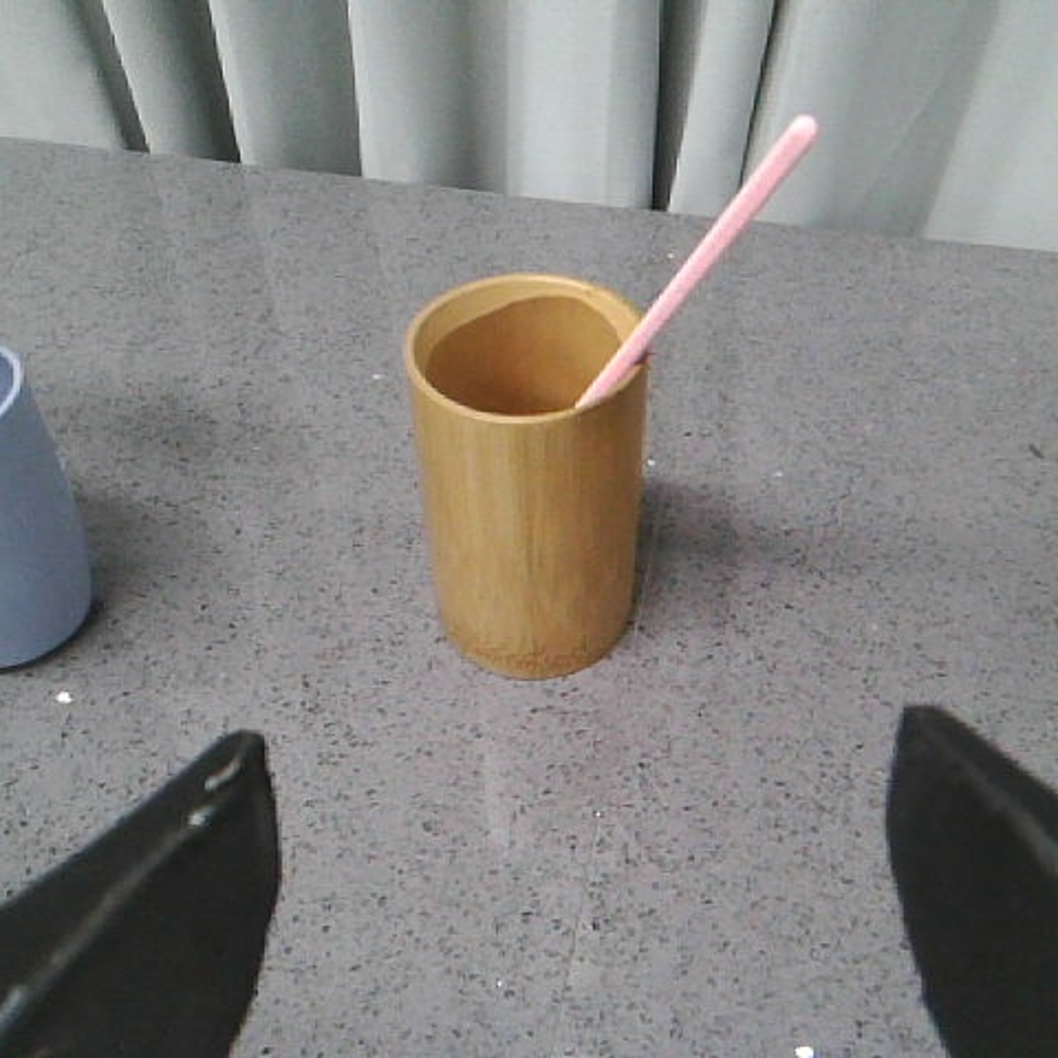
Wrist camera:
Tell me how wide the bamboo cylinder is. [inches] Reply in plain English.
Side to side, the width of the bamboo cylinder is about 2.9 inches.
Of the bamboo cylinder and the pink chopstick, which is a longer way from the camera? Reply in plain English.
Measured from the camera, the farther of the bamboo cylinder and the pink chopstick is the bamboo cylinder.
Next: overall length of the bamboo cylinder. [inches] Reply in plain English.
End to end, the bamboo cylinder spans about 5.8 inches.
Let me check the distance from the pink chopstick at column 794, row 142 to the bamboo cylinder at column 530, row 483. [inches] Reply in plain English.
The distance of the pink chopstick at column 794, row 142 from the bamboo cylinder at column 530, row 483 is about 4.9 inches.
